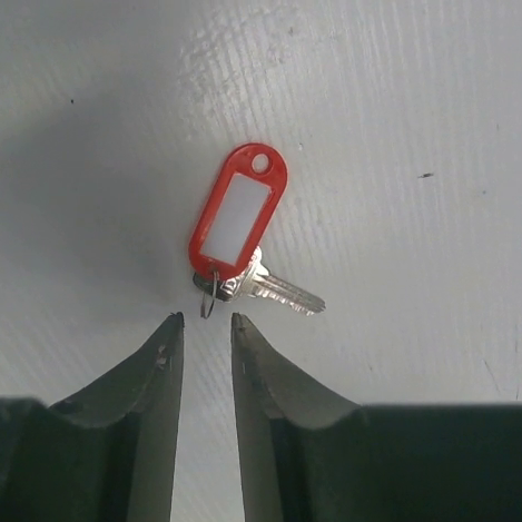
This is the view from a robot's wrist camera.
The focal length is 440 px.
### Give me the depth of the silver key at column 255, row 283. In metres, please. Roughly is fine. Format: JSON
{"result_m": 0.16}

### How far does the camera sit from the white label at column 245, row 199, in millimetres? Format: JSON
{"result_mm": 145}

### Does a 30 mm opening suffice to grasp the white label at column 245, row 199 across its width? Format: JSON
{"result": true}

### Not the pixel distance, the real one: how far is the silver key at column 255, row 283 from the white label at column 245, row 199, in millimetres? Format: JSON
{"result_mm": 31}

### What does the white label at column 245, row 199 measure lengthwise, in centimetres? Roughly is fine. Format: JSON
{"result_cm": 3}

